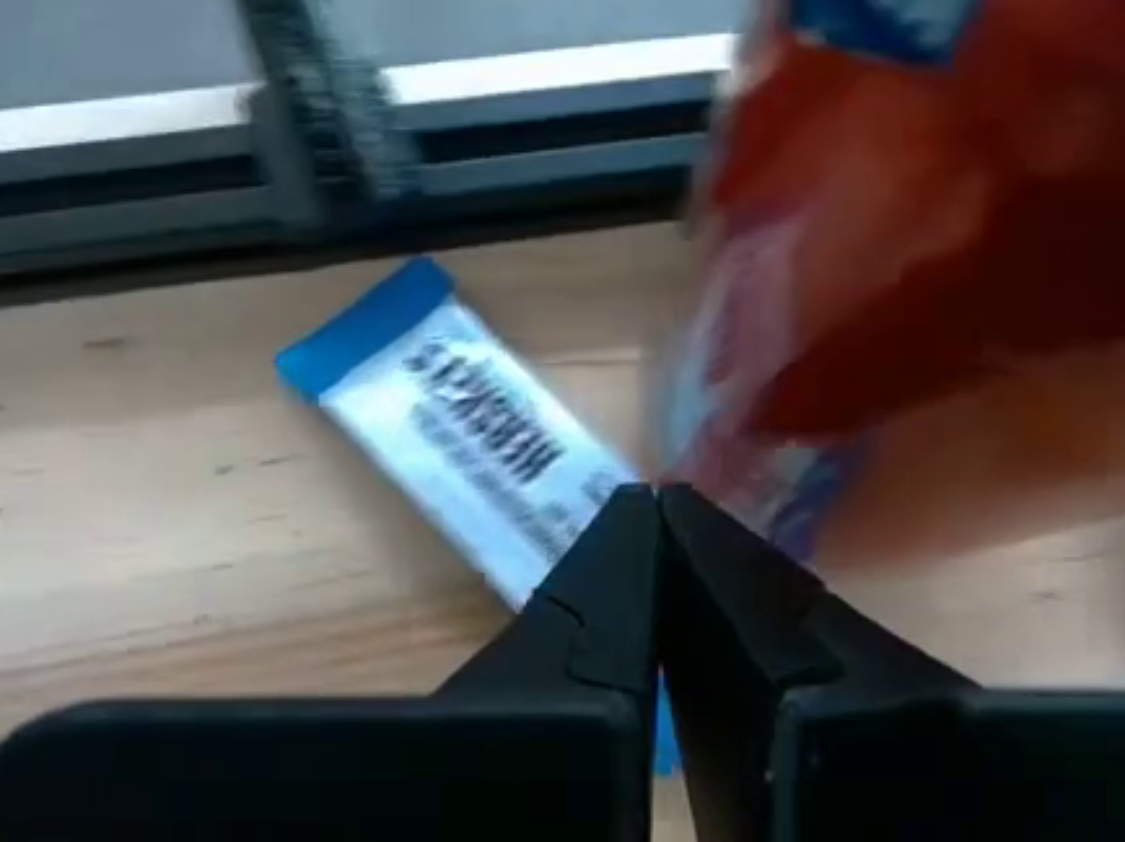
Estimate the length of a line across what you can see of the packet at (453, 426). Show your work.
Real span ≈ 2.9 cm
Opposite edges: (398, 482), (517, 363)
Apparent span = sqrt((517 - 398)^2 + (482 - 363)^2) = 168 px
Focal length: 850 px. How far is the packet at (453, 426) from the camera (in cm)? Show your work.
Depth = focal length * real span / apparent span = 850 * 2.9 / 168 = 14.7 cm
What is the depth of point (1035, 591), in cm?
15.0
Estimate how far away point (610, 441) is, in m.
0.155
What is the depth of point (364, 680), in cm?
14.2
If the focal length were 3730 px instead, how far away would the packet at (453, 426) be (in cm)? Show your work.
Depth = focal length * real span / apparent span = 3730 * 2.9 / 168 = 64.4 cm
